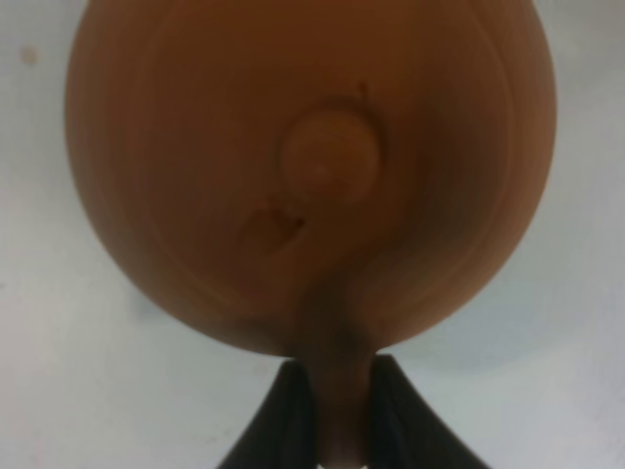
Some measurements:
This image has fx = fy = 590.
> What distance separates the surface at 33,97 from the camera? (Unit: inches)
6.1 inches.
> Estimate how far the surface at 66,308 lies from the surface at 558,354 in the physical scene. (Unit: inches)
5.6 inches.
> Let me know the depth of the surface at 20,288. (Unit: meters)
0.159 meters.
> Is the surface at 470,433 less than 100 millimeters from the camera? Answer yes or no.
No.
